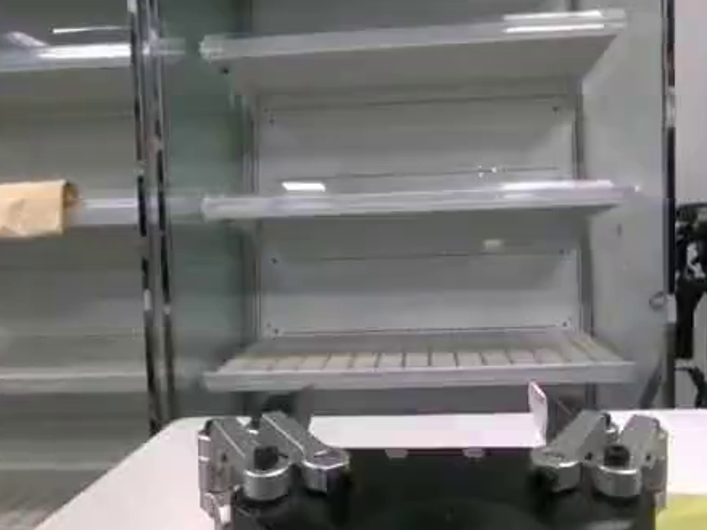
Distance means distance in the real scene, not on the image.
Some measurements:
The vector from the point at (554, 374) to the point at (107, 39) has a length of 1.51 m.
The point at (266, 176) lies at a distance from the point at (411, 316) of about 0.57 m.
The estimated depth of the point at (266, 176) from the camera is 1.53 m.
